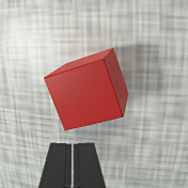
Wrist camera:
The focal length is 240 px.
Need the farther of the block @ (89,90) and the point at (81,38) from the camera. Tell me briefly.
The point at (81,38) is further away.
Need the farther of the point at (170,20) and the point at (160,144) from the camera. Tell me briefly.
The point at (160,144) is further away.
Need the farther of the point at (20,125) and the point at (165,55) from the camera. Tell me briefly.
The point at (20,125) is further away.
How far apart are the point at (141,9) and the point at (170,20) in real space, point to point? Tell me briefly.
Straight line: 1.0 inches.
